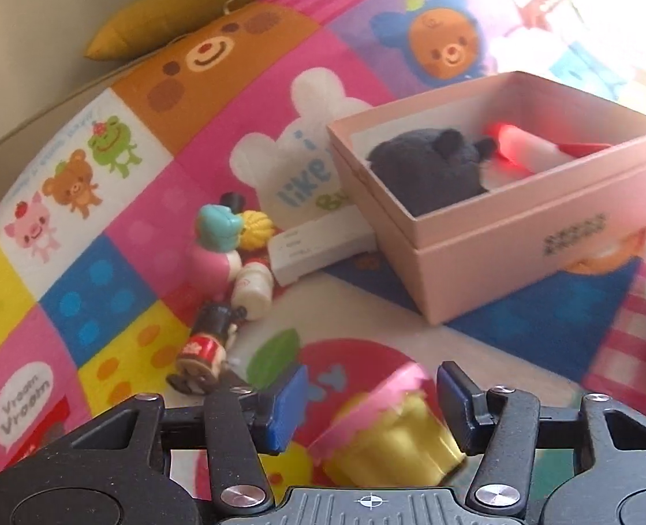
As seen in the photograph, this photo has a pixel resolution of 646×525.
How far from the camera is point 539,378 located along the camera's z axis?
183 mm

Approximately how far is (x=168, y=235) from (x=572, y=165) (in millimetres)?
326

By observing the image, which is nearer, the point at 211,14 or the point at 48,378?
the point at 48,378

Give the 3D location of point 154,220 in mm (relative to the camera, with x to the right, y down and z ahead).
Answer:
(-156, -38, 376)

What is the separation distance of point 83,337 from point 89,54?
0.746 m

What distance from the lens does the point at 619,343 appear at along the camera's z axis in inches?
7.01

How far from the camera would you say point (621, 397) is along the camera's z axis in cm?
15.6

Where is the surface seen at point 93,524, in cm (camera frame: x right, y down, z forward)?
(-3.4, 3.7, 4.8)

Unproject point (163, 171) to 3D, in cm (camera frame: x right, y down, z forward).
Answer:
(-15.0, -8.5, 38.0)

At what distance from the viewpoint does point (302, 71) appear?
0.385 meters

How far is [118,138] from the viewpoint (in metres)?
0.379

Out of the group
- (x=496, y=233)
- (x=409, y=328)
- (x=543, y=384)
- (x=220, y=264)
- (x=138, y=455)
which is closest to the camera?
(x=138, y=455)

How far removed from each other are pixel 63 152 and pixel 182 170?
139mm

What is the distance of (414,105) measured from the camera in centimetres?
35.4

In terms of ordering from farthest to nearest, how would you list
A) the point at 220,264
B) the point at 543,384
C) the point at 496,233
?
the point at 220,264, the point at 496,233, the point at 543,384

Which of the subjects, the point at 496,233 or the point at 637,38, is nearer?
the point at 496,233

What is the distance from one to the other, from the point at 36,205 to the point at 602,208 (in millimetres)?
474

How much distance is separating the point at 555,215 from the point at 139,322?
0.311 meters

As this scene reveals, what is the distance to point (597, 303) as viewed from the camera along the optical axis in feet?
0.665

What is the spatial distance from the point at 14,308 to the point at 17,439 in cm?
12.8

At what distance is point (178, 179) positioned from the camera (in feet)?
1.251

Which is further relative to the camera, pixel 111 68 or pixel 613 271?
pixel 111 68

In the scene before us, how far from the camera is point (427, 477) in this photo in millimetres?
147
